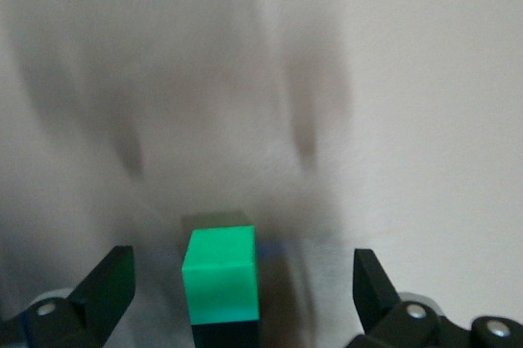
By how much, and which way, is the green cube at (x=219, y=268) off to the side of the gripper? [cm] Left by 1.0 centimetres
